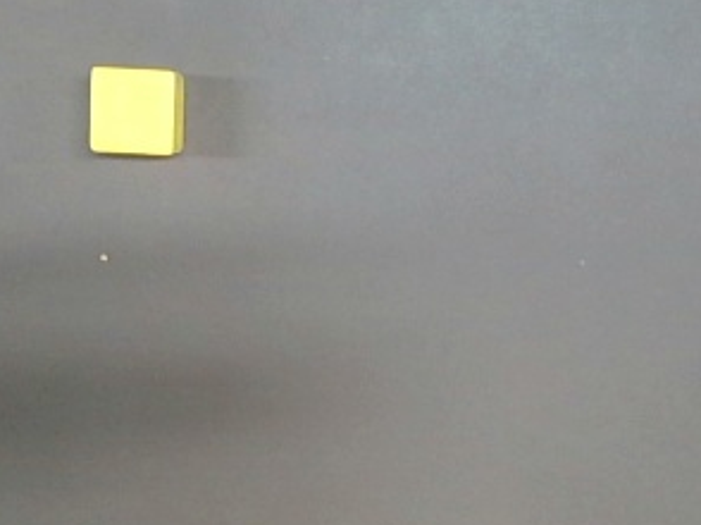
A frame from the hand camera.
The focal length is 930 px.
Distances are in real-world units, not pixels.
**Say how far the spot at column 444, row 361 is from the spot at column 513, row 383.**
That's roughly 1.9 inches.

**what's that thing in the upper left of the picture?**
a yellow cube

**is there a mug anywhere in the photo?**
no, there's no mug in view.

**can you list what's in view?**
there's a yellow cube and a couple of tiny specks on a plain grey surface.

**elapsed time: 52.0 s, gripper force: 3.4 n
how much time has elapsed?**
52.0 s

